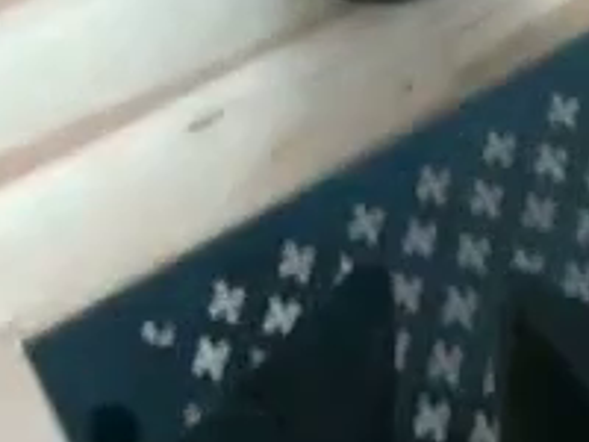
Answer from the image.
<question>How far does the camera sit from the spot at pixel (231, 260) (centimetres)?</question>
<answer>20 centimeters.</answer>
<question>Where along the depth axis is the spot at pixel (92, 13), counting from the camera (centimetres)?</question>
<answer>35 centimeters.</answer>
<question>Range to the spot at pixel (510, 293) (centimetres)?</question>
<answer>19 centimeters.</answer>
